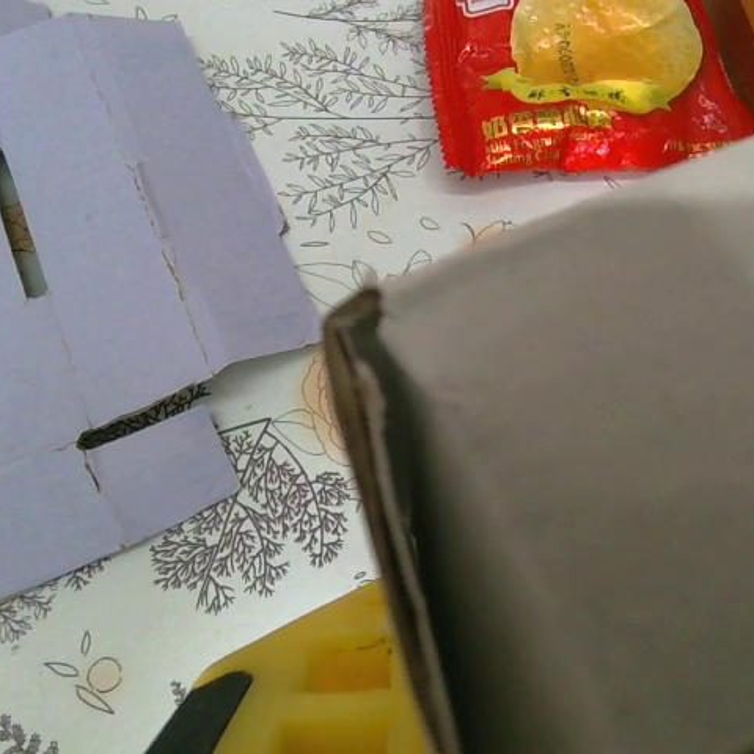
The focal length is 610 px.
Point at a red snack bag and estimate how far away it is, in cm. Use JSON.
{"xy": [549, 85], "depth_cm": 18.7}
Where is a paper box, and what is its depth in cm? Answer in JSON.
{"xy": [161, 283], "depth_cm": 15.6}
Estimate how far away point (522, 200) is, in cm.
18.9
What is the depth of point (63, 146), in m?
0.171
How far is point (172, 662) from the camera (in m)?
0.138
